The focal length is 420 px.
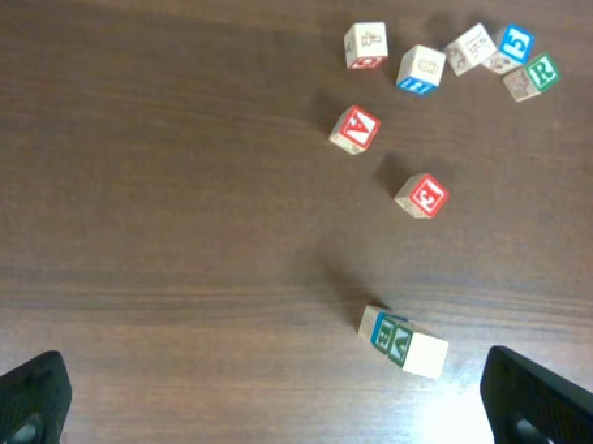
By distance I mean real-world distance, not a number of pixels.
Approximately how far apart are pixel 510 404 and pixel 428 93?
1.243 feet

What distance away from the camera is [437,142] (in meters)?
0.426

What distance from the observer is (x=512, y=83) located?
432mm

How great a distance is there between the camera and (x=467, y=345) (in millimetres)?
433

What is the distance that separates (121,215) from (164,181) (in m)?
0.048

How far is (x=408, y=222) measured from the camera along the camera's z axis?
42.0 cm

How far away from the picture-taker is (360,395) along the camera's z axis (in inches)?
16.16

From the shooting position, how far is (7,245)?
1.136 ft

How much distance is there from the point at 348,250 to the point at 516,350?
0.694 feet

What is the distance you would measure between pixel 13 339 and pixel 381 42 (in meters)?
0.411

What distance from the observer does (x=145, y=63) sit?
369 millimetres

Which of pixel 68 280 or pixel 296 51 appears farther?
pixel 296 51

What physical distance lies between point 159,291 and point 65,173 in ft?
0.426

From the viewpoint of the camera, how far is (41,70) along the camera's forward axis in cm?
35.1

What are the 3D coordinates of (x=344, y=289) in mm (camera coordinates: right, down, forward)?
(46, 65, 407)

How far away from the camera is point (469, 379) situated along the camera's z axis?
17.08 inches

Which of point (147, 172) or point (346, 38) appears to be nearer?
point (147, 172)

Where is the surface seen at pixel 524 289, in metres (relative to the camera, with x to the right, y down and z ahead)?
(0.236, 0.071, 0.446)

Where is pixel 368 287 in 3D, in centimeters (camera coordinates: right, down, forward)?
(6.9, 6.3, 41.1)

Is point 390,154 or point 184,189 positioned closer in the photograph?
point 184,189

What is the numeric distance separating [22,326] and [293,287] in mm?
238
